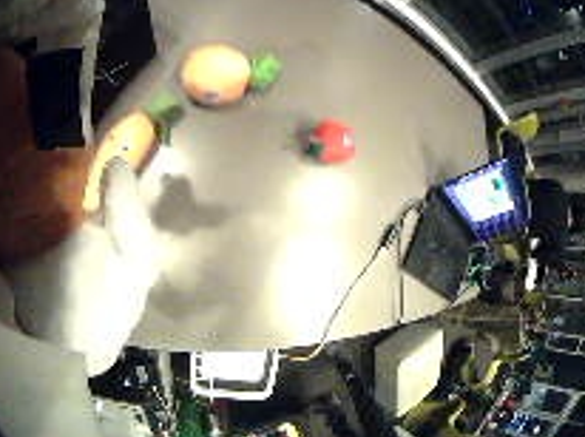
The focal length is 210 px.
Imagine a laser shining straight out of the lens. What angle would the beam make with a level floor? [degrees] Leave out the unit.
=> 69
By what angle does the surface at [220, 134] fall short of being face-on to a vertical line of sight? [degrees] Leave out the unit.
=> 0
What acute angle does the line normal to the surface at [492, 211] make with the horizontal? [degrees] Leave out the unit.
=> 21
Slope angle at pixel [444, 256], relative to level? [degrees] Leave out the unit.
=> 1
